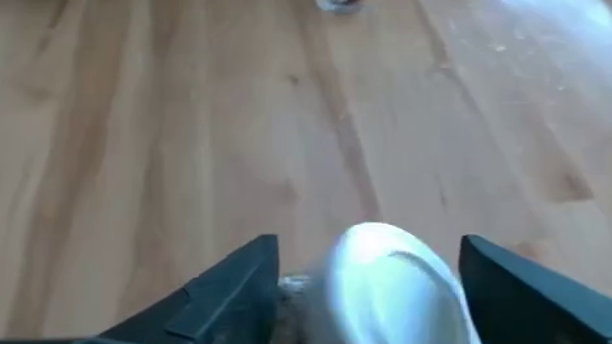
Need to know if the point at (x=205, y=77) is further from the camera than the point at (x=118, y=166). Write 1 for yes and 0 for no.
1

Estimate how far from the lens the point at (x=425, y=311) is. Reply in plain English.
It's roughly 0.094 m from the lens.

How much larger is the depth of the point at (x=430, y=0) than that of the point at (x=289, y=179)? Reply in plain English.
That's about 0.118 m.

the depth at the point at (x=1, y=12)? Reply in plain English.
I'd estimate 0.325 m.

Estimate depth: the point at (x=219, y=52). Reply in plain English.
It's roughly 0.307 m from the lens.

